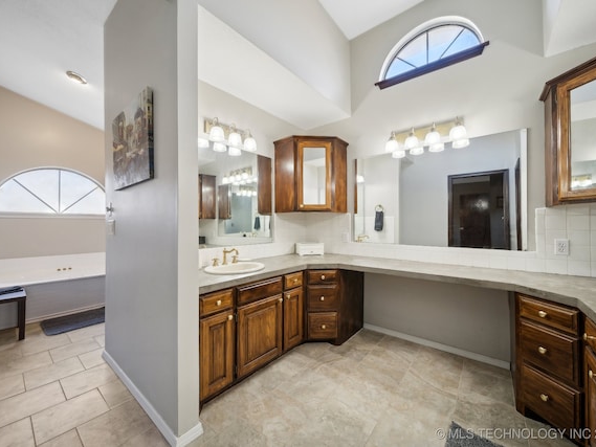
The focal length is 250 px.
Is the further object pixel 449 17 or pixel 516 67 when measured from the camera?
pixel 449 17

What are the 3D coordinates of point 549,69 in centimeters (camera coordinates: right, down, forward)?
(185, -114, 189)

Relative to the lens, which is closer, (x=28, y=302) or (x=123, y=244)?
(x=123, y=244)

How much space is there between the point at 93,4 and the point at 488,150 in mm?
3355

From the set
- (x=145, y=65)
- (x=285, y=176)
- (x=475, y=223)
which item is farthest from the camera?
(x=285, y=176)

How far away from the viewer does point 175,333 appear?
1.28 metres

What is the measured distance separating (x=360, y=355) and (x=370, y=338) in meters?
0.37

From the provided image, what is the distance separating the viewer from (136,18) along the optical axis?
63.9 inches

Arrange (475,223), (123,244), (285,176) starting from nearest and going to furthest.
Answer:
(123,244) → (475,223) → (285,176)

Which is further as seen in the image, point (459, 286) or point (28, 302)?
point (28, 302)

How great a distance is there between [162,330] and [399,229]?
2.26 meters

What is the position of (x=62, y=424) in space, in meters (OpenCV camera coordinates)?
(-1.44, 1.23, 1.46)

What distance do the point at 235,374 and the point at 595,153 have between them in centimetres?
269

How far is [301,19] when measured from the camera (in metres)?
2.18

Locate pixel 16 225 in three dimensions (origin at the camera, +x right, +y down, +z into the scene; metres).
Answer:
(-3.88, 0.03, 3.25)

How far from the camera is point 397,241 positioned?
2.61 meters

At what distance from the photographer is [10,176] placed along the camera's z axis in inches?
127

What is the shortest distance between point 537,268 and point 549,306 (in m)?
0.70

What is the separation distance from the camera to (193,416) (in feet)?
4.50

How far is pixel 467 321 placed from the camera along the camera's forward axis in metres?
2.25

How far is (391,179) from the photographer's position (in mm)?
2653

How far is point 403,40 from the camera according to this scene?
103 inches

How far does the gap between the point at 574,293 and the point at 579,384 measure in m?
0.45
